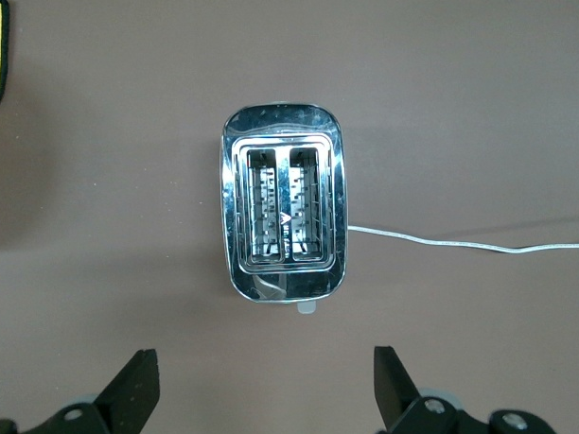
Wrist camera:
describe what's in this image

A shiny two-slot toaster with a white cord sits on a plain grey-brown surface, with two black gripper fingers at the bottom edge.

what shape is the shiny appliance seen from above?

rounded rectangle

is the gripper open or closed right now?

open

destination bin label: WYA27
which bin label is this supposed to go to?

WYA27

depth of the spot at (250, 118)
No need to be exact.

~0.44 meters

